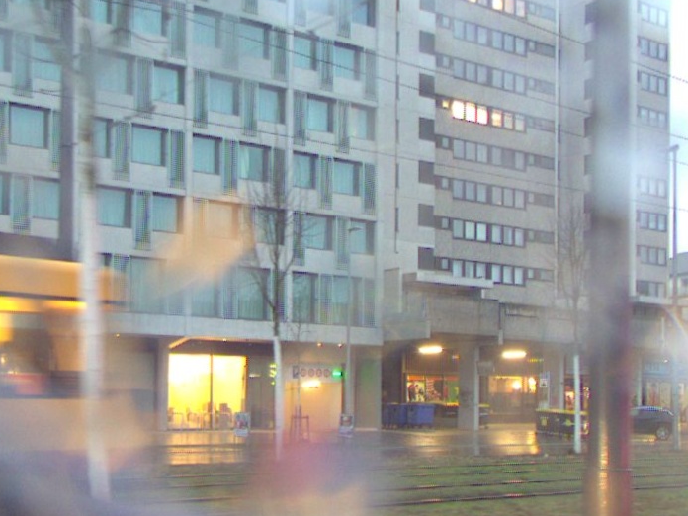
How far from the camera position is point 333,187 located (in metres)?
50.1

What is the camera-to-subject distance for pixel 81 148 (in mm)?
5876

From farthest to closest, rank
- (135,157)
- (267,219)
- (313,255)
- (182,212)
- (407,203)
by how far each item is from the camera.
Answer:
(407,203)
(313,255)
(182,212)
(267,219)
(135,157)

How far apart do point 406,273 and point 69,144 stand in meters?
55.7

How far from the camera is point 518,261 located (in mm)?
78334

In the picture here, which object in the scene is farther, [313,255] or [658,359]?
[658,359]

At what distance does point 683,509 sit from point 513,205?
2624 inches

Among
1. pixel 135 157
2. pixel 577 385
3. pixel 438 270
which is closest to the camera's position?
pixel 135 157

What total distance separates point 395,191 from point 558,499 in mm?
54570

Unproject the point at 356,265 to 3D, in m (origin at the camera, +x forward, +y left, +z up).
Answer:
(50.99, -0.46, -0.40)

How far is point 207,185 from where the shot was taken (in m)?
44.9

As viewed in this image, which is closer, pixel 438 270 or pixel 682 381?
pixel 438 270

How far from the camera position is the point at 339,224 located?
5040 centimetres

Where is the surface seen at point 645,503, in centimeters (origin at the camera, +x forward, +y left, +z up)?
(1237, -353, -286)

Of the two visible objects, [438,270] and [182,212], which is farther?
[438,270]

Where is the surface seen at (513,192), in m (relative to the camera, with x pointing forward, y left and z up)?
(78.90, -12.21, 4.53)

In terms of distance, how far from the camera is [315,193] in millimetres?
49538

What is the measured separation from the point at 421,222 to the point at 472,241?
8216mm

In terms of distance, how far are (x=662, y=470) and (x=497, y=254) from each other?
59354mm

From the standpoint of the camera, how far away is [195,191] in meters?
44.5

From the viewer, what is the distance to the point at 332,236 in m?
49.9

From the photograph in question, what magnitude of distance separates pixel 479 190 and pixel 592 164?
67.6 metres

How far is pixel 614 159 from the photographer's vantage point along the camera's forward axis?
9055mm
